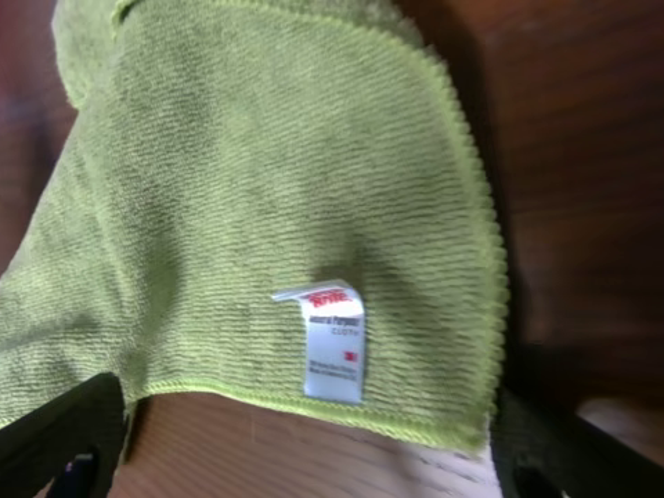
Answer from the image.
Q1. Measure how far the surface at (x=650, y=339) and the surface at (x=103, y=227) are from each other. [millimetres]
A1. 171

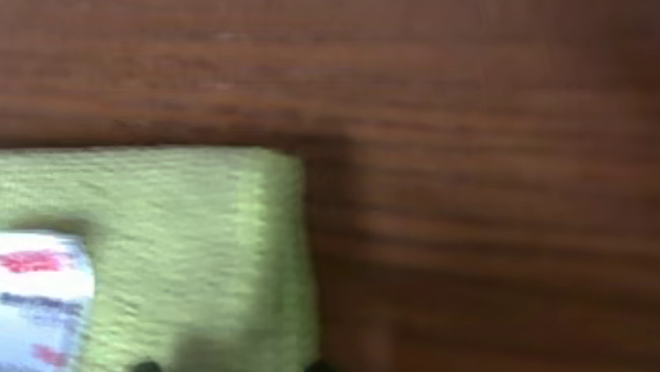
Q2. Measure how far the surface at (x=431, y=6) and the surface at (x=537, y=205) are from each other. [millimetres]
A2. 50

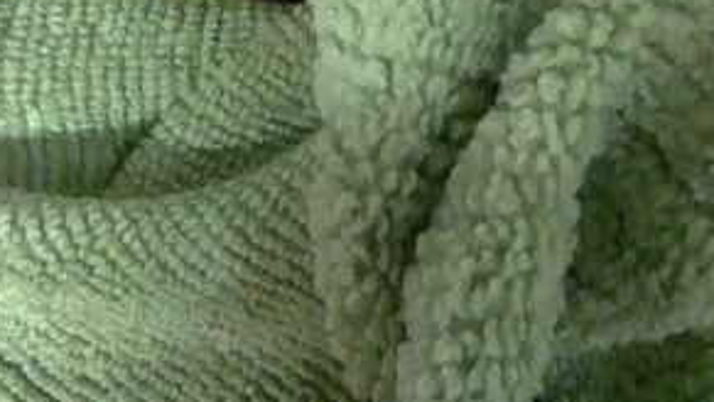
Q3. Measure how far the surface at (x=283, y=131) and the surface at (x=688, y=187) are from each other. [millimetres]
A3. 51

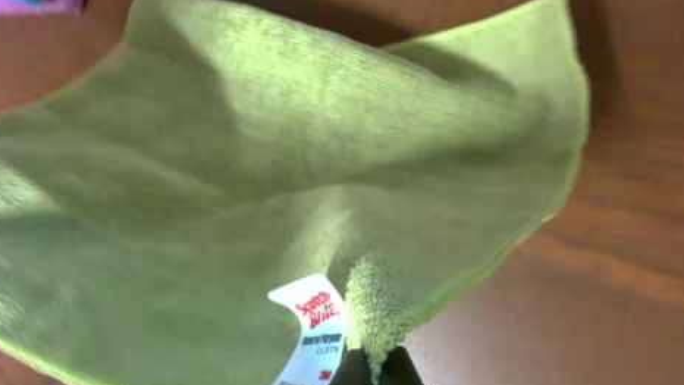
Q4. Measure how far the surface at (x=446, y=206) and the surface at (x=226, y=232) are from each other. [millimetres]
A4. 129

